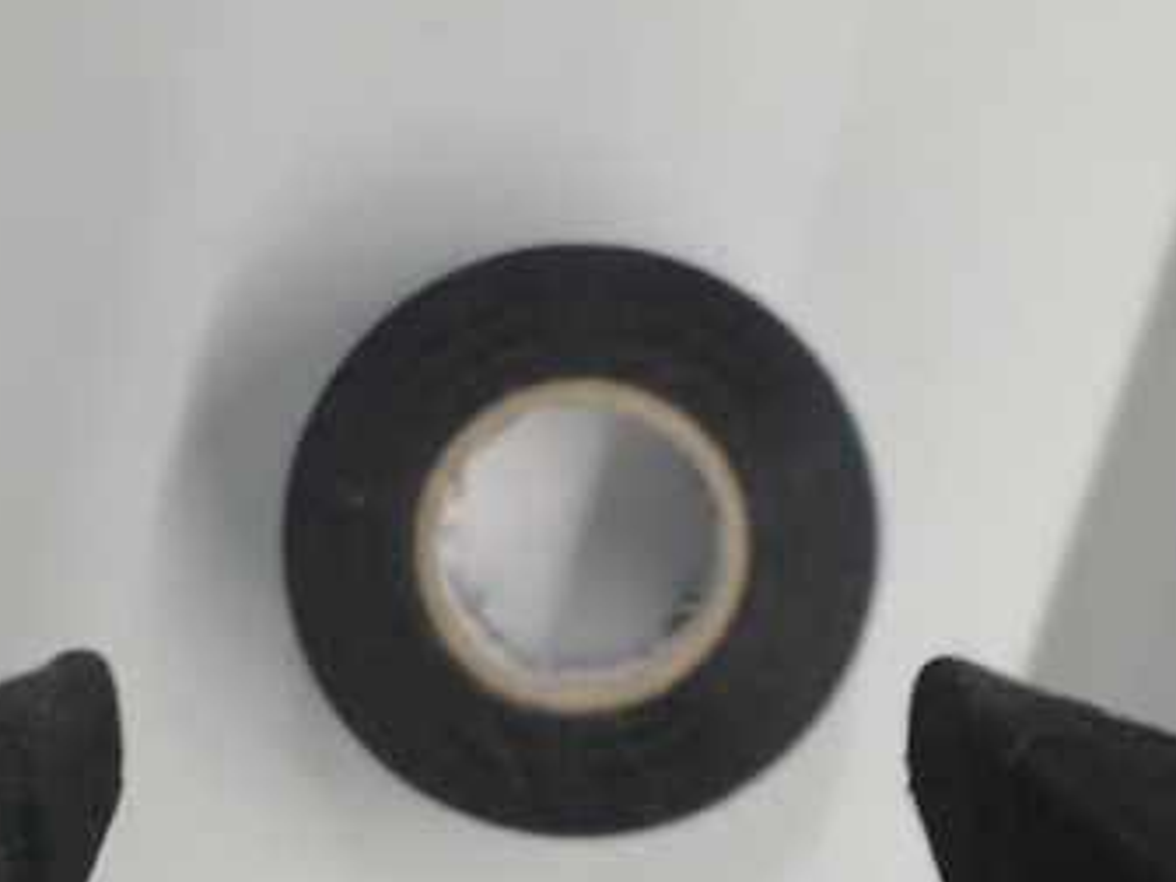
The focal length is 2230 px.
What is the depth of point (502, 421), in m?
0.242
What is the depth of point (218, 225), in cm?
25.6
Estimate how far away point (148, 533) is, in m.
0.262
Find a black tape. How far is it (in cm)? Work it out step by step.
Pixel: (509, 323)
Endpoints: (316, 408), (842, 671)
Span in the image = sqrt((842 - 316)^2 + (671 - 408)^2) = 588 px
Physical span: about 6.4 cm
Depth = focal length * physical span / span in the image = 2230 * 6.4 / 588 = 24.3 cm
